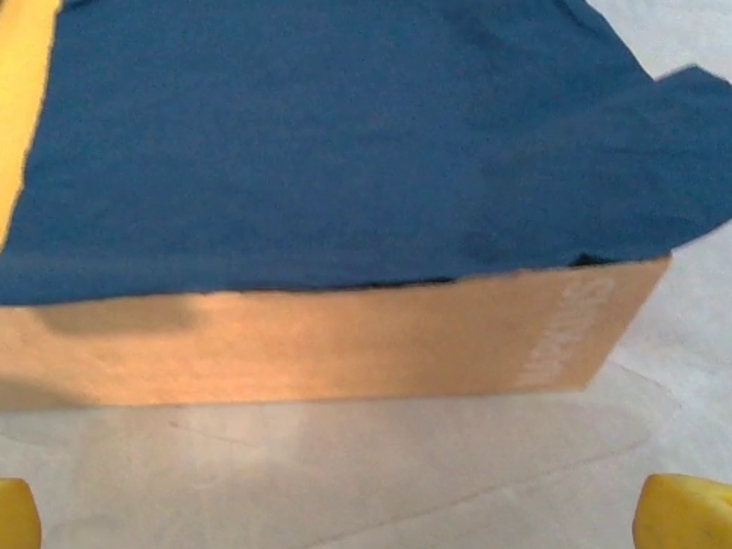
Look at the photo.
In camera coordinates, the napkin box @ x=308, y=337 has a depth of 14 centimeters.
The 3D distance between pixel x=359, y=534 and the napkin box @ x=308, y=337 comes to 5 centimeters.
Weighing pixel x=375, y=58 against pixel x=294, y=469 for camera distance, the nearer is pixel x=294, y=469.
